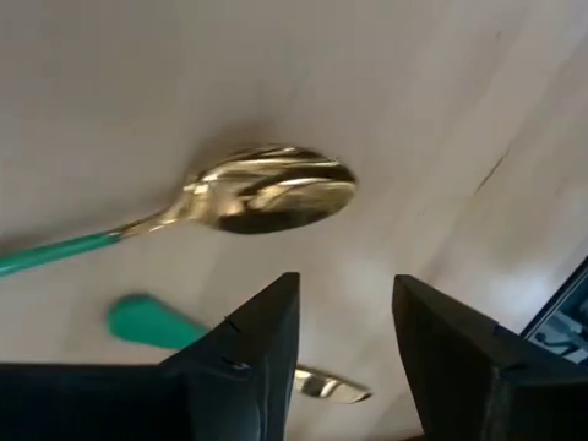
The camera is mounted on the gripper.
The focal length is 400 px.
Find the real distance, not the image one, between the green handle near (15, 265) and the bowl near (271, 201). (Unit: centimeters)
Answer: roughly 9.2 centimeters
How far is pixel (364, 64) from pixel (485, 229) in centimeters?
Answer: roughly 16.2 centimeters
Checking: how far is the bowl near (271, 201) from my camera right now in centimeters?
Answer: roughly 15.4 centimeters
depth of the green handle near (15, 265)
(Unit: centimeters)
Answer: roughly 13.7 centimeters
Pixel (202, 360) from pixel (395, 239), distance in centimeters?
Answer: roughly 18.2 centimeters
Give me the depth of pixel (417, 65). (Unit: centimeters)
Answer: roughly 17.0 centimeters
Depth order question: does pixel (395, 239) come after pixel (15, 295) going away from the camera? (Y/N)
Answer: Y
